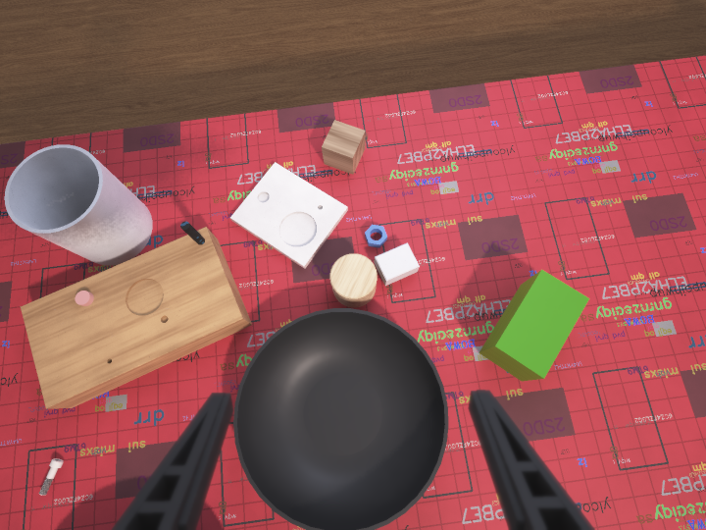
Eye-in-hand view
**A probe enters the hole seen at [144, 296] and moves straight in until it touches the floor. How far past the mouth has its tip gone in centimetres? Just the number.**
0.4

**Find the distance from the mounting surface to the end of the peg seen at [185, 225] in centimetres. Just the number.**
3.8

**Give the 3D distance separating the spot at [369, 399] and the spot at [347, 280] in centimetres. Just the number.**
10.7

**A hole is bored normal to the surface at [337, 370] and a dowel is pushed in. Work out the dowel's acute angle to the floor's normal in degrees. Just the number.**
2

